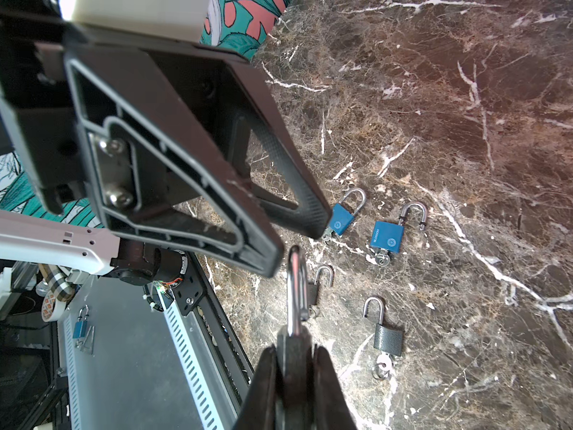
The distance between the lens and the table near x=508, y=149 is 29.2cm.
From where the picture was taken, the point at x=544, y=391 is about 21.8cm away.
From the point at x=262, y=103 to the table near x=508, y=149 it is 34.1cm.
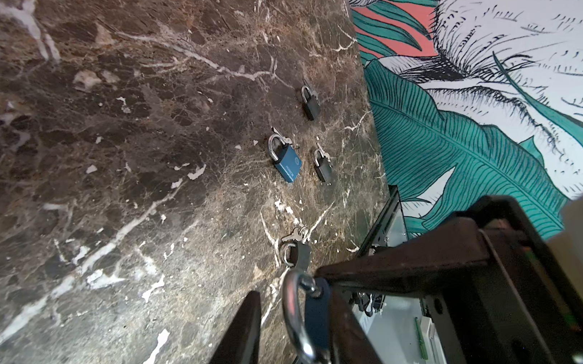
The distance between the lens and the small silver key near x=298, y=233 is 34.4cm.
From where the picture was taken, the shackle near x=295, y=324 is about 8.7cm away.
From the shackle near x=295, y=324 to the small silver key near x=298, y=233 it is 25.7cm.
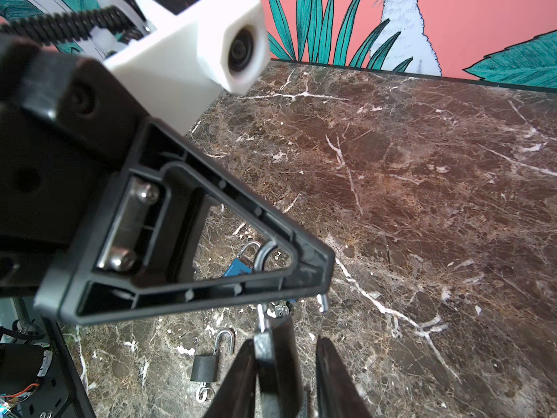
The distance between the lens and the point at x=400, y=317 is 26.1cm.
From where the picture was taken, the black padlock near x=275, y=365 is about 7.3cm away.
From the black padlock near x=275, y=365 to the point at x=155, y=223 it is 6.1cm.
